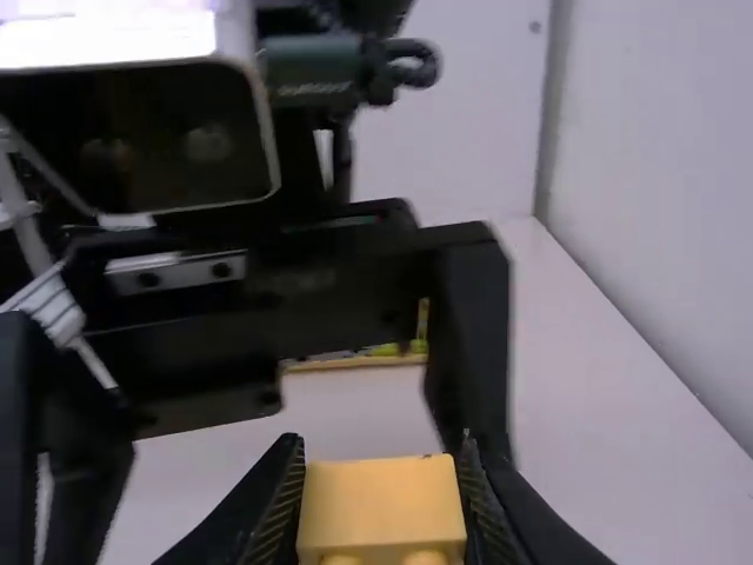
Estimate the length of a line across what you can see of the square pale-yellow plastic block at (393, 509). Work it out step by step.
True size ~ 3.0 cm
Edges: (301, 509), (461, 509)
Apparent size = 461 - 301 = 160 px
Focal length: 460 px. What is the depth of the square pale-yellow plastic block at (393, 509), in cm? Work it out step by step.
Distance = focal length * true size / apparent size = 460 * 3.0 / 160 = 8.6 cm
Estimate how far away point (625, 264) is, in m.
0.588
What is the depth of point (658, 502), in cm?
34.1
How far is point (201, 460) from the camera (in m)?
0.404
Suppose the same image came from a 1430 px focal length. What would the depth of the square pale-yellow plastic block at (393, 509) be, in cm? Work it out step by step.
Distance = focal length * true size / apparent size = 1430 * 3.0 / 160 = 26.8 cm
